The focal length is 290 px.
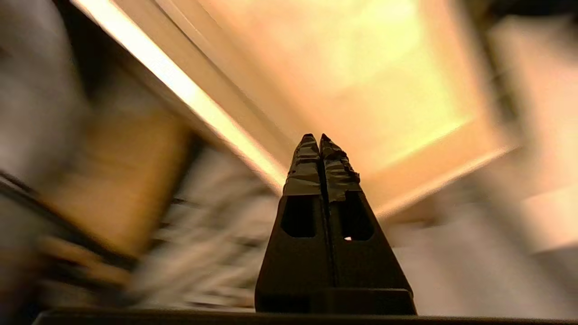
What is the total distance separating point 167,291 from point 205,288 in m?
0.124

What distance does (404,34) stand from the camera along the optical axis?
32.0 cm

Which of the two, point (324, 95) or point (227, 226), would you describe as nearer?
point (324, 95)

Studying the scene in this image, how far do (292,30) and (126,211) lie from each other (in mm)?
699

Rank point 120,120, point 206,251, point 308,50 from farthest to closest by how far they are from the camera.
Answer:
point 206,251 → point 120,120 → point 308,50

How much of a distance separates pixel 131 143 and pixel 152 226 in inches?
10.30

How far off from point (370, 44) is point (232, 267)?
2.682 feet

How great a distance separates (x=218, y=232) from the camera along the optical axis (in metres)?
0.850

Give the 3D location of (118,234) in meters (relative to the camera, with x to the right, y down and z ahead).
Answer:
(-0.484, 0.197, 0.808)

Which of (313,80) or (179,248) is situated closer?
(313,80)

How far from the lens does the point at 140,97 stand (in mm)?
623

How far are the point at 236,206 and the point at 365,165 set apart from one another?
0.479 meters

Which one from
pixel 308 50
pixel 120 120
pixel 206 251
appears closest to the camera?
pixel 308 50

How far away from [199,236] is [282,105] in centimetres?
61.7

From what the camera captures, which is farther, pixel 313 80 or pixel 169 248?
pixel 169 248

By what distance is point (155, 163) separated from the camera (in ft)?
2.337

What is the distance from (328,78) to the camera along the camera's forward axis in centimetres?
35.4

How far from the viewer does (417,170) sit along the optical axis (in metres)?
0.389

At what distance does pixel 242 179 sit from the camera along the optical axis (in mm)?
759

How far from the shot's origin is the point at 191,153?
0.708 m

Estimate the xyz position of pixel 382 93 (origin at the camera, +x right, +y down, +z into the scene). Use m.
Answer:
(0.114, -0.087, 0.360)

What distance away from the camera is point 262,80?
1.167ft

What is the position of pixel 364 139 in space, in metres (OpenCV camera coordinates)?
(0.101, -0.033, 0.398)
